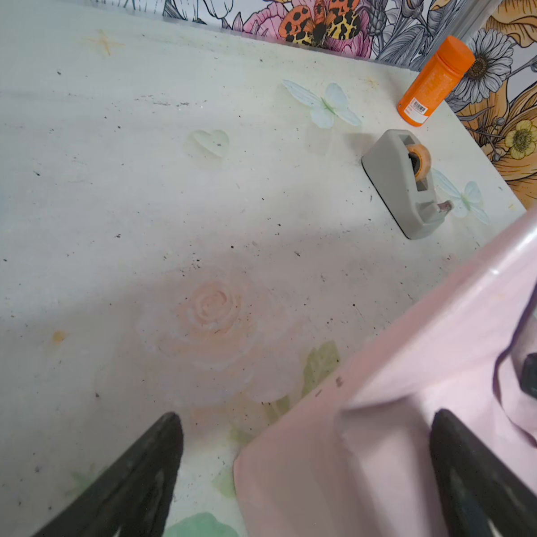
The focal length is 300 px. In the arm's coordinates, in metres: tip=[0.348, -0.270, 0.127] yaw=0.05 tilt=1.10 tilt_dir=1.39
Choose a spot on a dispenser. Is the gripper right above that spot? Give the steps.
Dispenser: at (409, 186)
Spot straight below the gripper: (227, 453)
Gap right in the image ≈ 0.161 m
Gap up in the image ≈ 0.240 m
Image right, in the arm's axes = (cos(yaw), sin(yaw)) = (cos(0.05), sin(0.05)) = (0.999, 0.050)
Image up, in the arm's axes = (-sin(yaw), cos(yaw)) = (-0.050, 0.999)
Move = gap right × image right + gap up × image up = 0.161 × (0.999, 0.050) + 0.240 × (-0.050, 0.999) = (0.149, 0.248) m
Goal = tip + move = (0.348, -0.270) + (0.149, 0.248) = (0.497, -0.022) m
Distance to move = √(0.149² + 0.248²) = 0.289 m
Lined up (within 0.02 m)? 0.289 ≥ 0.02, so no
